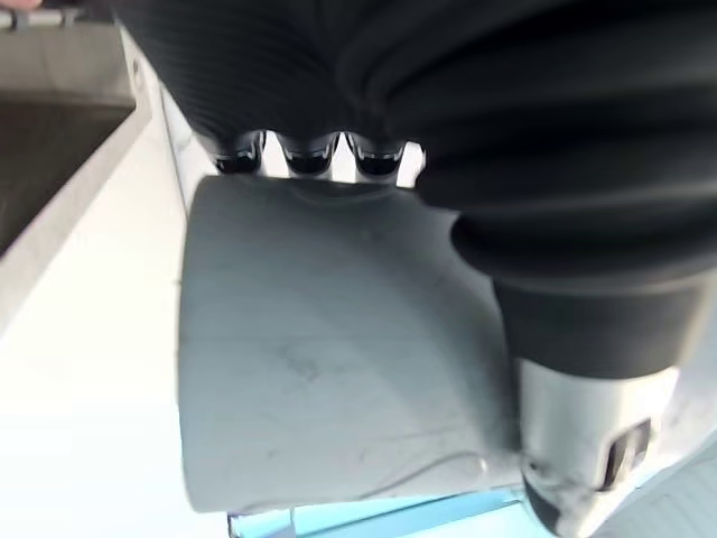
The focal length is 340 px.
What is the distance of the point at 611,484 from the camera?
0.07 metres

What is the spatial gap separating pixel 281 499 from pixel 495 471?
2.09 inches

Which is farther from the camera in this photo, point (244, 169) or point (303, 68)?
point (244, 169)

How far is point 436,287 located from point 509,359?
0.081ft

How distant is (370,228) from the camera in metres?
0.09

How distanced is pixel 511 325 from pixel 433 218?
0.125 ft

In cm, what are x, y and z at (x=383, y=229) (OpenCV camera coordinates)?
(0.4, -1.3, 9.2)

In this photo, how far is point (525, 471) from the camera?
0.08m

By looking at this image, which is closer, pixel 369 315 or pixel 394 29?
pixel 394 29

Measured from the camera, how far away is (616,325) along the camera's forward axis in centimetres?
5.5

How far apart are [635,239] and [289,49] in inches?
2.53

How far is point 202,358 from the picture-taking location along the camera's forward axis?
0.07 metres

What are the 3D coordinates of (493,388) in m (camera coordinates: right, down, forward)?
(0.030, 0.027, 0.082)

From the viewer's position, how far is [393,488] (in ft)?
0.27

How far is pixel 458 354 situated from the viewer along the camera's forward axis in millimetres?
82

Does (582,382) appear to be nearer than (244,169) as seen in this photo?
Yes

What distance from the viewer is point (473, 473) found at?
0.281 ft
